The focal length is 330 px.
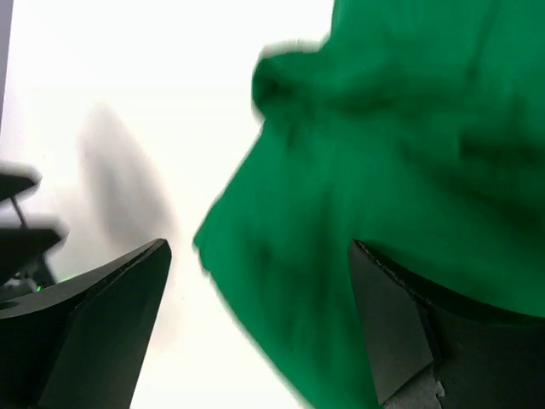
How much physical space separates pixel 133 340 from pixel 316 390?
0.380 ft

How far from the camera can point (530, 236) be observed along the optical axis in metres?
0.125

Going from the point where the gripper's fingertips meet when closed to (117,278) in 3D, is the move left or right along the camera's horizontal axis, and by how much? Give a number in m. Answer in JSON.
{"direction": "left", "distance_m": 0.040}

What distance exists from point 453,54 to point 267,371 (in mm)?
224

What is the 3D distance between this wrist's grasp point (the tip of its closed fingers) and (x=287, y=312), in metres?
0.059

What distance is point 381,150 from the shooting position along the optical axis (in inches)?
5.97

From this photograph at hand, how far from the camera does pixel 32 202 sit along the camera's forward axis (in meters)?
0.472

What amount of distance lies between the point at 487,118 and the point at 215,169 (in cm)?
17.2

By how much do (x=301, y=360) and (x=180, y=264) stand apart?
14.3cm

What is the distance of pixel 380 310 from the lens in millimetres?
107

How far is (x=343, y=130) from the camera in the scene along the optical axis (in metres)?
0.161

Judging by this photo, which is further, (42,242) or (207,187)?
(207,187)

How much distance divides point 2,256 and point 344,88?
0.659 ft

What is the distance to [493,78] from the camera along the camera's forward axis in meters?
0.124

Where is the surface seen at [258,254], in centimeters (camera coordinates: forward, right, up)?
(19.7, -0.8, -2.6)

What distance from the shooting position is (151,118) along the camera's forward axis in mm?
285

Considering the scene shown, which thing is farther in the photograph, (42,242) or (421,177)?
(42,242)

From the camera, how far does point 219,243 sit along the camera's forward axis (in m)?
0.219

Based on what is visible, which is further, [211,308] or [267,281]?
[211,308]

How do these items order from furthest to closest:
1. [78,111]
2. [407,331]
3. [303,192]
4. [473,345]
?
1. [78,111]
2. [303,192]
3. [407,331]
4. [473,345]

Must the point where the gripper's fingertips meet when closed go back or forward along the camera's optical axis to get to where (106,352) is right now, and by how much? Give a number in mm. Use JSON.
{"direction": "back", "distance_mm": 57}

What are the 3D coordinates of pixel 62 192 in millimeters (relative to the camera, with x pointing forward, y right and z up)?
(409, -260, 22)

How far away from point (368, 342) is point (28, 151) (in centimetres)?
52.1

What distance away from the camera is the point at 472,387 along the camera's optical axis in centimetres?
6.2

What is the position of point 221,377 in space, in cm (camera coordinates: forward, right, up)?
(27.4, -4.2, -13.9)

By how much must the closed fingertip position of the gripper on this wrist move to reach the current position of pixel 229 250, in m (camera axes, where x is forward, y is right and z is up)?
(0.062, -0.021, -0.010)

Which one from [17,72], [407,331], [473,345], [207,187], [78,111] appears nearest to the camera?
[473,345]
